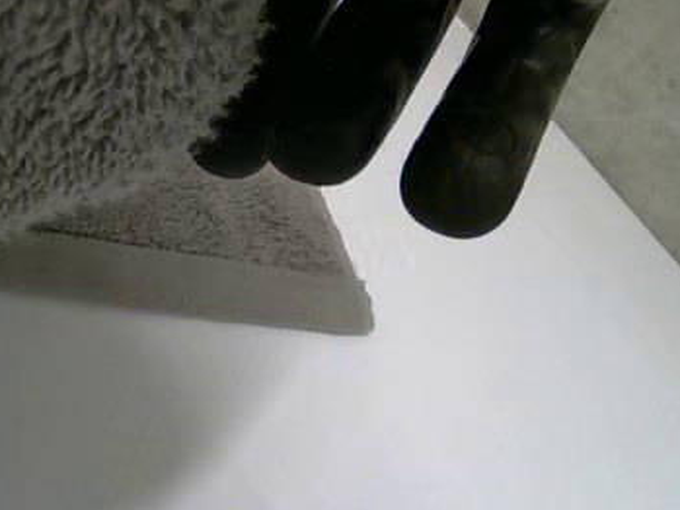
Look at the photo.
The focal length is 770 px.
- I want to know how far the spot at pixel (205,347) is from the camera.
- It's 228 millimetres away.
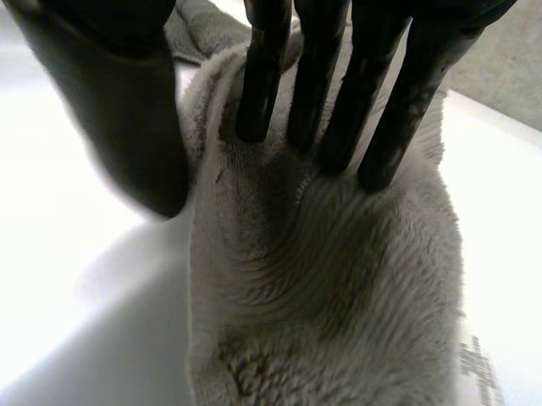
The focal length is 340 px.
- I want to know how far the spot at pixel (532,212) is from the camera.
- It's 276 millimetres away.
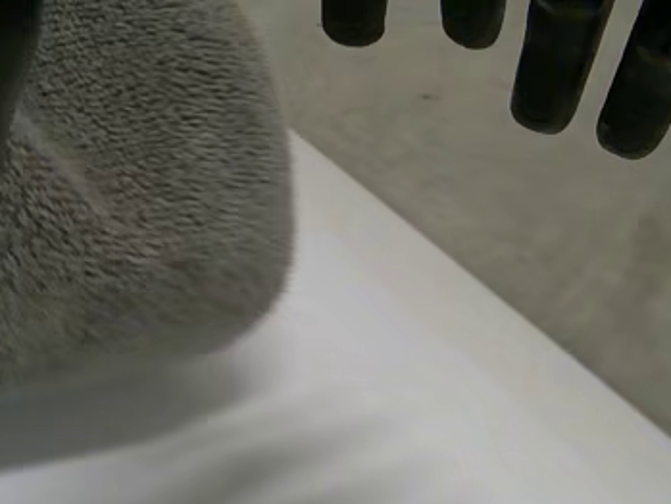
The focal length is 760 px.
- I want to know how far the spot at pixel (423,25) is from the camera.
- It's 700 millimetres away.
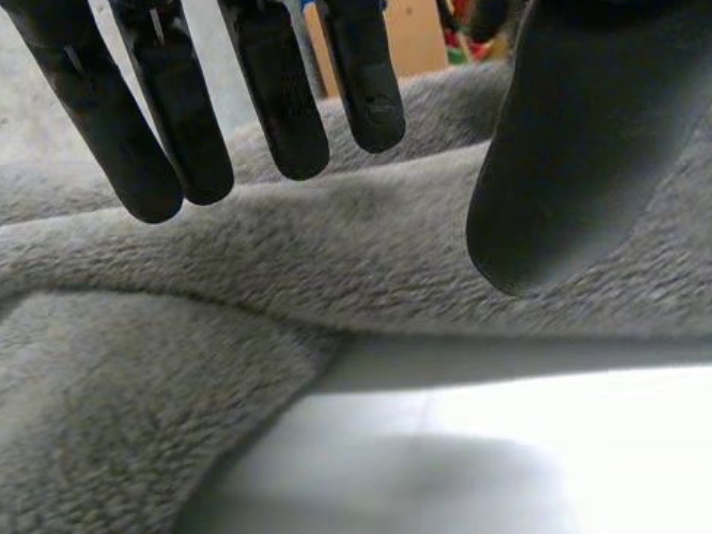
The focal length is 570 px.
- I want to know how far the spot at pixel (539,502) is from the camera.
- It's 122 millimetres away.
